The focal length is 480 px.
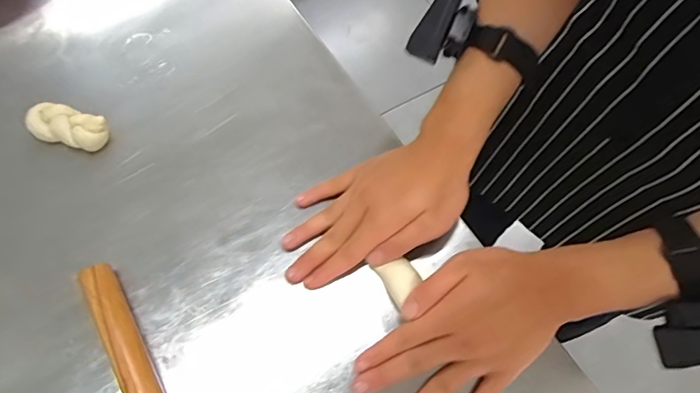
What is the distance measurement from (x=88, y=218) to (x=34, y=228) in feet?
0.16

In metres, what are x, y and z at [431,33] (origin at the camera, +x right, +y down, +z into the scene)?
(0.071, -0.142, 0.423)

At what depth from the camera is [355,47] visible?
4.994 feet

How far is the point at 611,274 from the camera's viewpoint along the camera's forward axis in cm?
35.9

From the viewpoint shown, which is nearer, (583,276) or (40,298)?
(583,276)

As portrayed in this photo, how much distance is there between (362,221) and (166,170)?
0.647 ft

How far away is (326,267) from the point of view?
42.1 centimetres

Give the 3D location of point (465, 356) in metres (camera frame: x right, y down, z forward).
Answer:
(0.090, 0.124, 0.377)

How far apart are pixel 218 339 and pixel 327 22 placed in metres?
1.29

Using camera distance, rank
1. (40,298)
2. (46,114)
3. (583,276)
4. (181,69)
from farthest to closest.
(181,69), (46,114), (40,298), (583,276)

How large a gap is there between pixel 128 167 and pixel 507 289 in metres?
0.36

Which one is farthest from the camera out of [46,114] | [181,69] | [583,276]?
[181,69]

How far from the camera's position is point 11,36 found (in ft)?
1.61

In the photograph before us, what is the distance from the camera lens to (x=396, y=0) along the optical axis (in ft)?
5.08

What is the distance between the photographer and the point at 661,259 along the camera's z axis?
347 mm

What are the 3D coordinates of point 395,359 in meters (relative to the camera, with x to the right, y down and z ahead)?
(0.037, 0.131, 0.388)

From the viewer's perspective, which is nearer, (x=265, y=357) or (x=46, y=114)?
(x=265, y=357)

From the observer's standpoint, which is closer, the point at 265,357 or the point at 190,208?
the point at 265,357

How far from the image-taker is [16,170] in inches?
17.55

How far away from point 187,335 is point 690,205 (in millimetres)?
547

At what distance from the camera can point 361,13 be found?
1.52 m

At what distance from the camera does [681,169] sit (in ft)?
1.69

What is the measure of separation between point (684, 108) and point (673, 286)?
21.3cm
